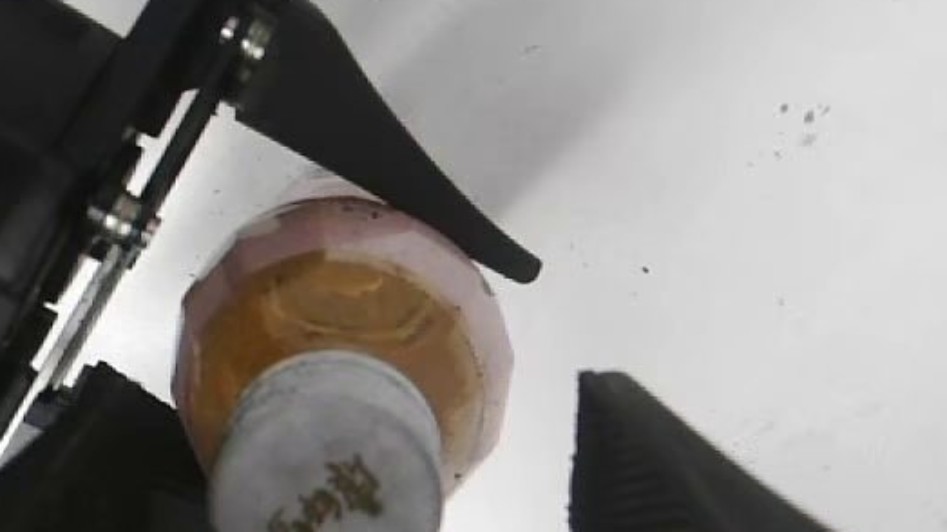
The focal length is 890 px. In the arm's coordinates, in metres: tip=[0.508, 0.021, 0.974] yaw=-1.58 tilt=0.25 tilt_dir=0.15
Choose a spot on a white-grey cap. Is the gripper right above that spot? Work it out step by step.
White-grey cap: pixel (325, 482)
Going straight down, the gripper lands at: (363, 444)
Gap right in the picture ≈ -0.004 m
Gap up in the picture ≈ 0.001 m
Picture right, in the arm's axes = (cos(yaw), sin(yaw)) = (cos(-1.58), sin(-1.58)) = (-0.009, -1.000)
Picture up, in the arm's axes = (-sin(yaw), cos(yaw)) = (1.000, -0.009)
Move = gap right · picture right + gap up · picture up = -0.004 · (-0.009, -1.000) + 0.001 · (1.000, -0.009) = (0.001, 0.004) m
New position = tip + move = (0.508, 0.021) + (0.001, 0.004) = (0.509, 0.025) m
Length of the move = √(0.001² + 0.004²) = 0.004 m
Lined up (within 0.02 m)? 0.004 < 0.02, so yes
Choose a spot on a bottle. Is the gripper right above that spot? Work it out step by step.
Bottle: pixel (344, 359)
Going straight down, the gripper lands at: (363, 444)
Gap right in the picture ≈ -0.002 m
Gap up in the picture ≈ 0.011 m
Picture right, in the arm's axes = (cos(yaw), sin(yaw)) = (cos(-1.58), sin(-1.58)) = (-0.009, -1.000)
Picture up, in the arm's axes = (-sin(yaw), cos(yaw)) = (1.000, -0.009)
Move = gap right · picture right + gap up · picture up = -0.002 · (-0.009, -1.000) + 0.011 · (1.000, -0.009) = (0.011, 0.002) m
New position = tip + move = (0.508, 0.021) + (0.011, 0.002) = (0.519, 0.023) m
Length of the move = √(0.011² + 0.002²) = 0.011 m
Lined up (within 0.02 m)? 0.011 < 0.02, so yes
